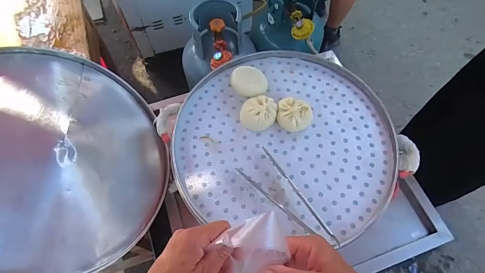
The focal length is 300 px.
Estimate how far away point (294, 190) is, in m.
0.570
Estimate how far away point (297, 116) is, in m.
0.636
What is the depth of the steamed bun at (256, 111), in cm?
65.9
